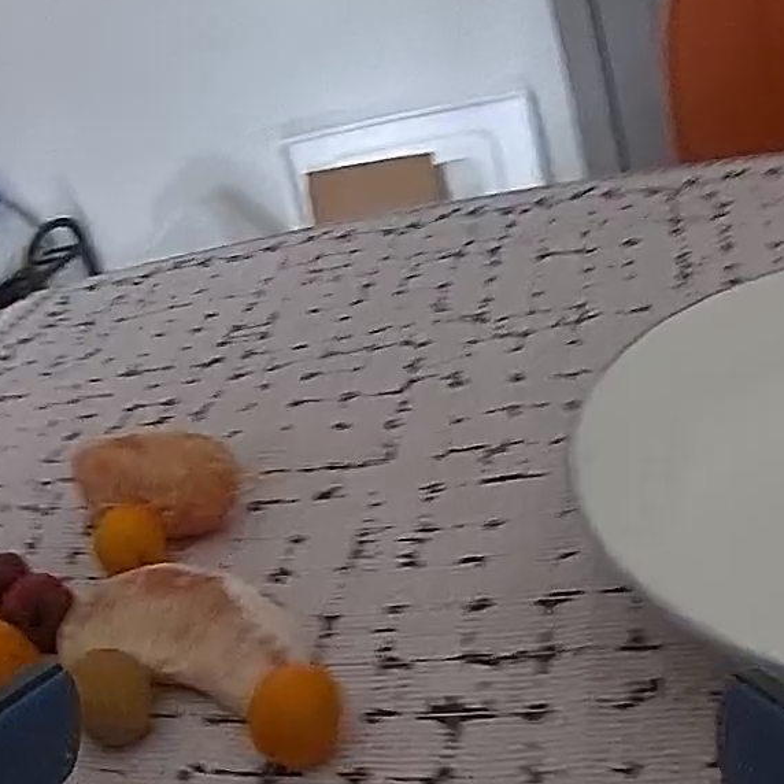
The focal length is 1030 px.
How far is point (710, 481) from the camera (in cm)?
28.0
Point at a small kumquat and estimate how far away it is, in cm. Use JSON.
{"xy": [296, 713], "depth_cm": 23.9}
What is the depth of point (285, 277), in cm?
55.7
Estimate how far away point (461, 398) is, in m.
0.38
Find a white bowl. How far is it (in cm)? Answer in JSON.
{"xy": [749, 402], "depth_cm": 30.1}
